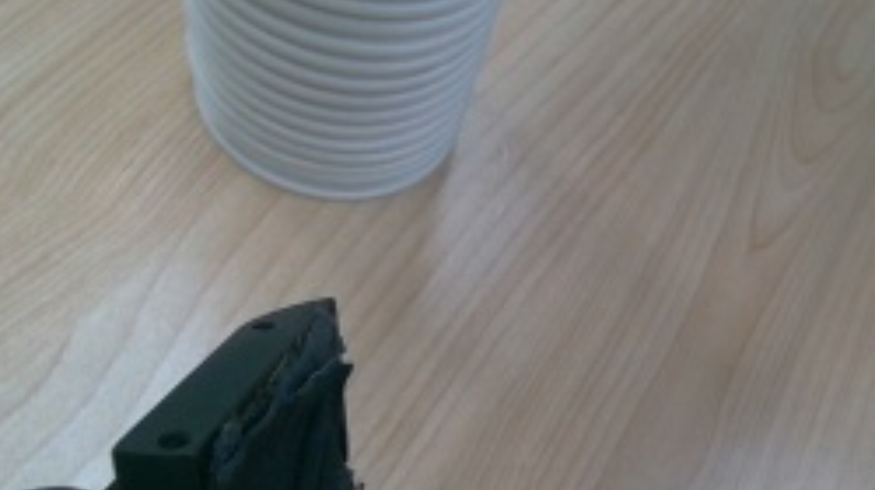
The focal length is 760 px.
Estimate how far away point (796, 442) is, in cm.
21.5
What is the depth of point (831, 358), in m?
0.232
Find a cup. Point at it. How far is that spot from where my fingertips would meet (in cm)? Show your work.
Where the fingertips would meet: at (607, 387), depth ≈ 11.4 cm
Cup: at (344, 5), depth ≈ 14.4 cm
Forward = object depth - fingertip depth = 14.4 - 11.4 = 3.0 cm
Right of the fingertips ≈ -4.7 cm
Down from the fingertips ≈ -7.1 cm
Distance = √(forward² + right² + down²) = √(3.0² + (-4.7)² + (-7.1)²) = 9.0 cm
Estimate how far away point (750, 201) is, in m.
0.248
